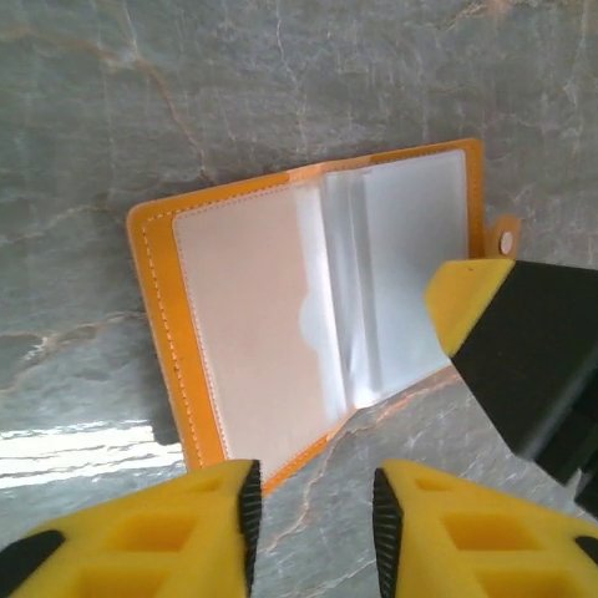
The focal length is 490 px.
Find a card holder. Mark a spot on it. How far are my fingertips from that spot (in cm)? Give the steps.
Where the fingertips would meet: pixel (316, 481), depth ≈ 9.4 cm
Card holder: pixel (284, 279), depth ≈ 17.2 cm
Forward = object depth − fingertip depth = 17.2 − 9.4 = 7.8 cm
Right of the fingertips ≈ -1.0 cm
Down from the fingertips ≈ -4.2 cm
Total distance = √(forward² + right² + down²) = √(7.8² + (-1.0)² + (-4.2)²) = 8.9 cm
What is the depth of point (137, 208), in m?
0.14
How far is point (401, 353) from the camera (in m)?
0.20
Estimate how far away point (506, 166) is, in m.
0.23
